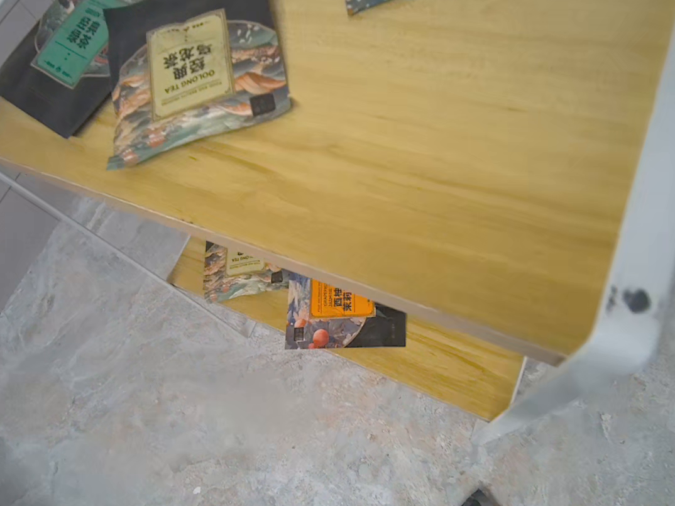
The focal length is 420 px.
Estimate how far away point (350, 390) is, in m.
0.47
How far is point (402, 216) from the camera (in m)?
0.14
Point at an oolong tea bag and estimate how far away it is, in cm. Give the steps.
Position in the image: (197, 56)
Opposite edges: (112, 89), (277, 35)
Size in pixels = sqrt((277 - 112)^2 + (89 - 35)^2) = 174 px
True size: about 7.8 cm
Distance from the camera = focal length * true size / size in pixels = 420 * 7.8 / 174 = 18.8 cm
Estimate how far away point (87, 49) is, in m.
0.21
